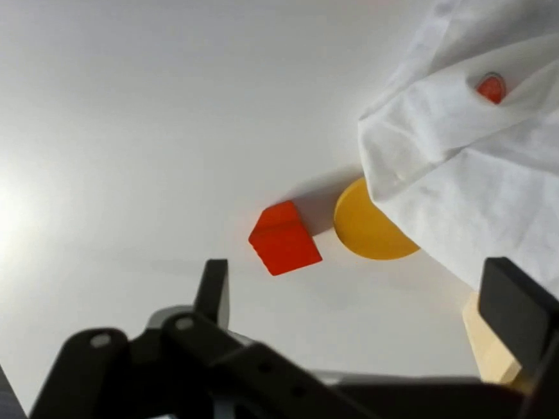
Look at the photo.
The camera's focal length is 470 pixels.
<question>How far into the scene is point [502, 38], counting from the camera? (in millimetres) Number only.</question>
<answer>238</answer>
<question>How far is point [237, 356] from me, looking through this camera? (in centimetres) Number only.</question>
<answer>9.4</answer>
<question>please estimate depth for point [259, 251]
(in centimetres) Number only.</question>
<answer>33.5</answer>
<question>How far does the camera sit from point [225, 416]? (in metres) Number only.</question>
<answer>0.095</answer>
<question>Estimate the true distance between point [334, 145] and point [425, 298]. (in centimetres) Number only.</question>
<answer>16.9</answer>
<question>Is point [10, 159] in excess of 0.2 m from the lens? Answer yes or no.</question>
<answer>yes</answer>
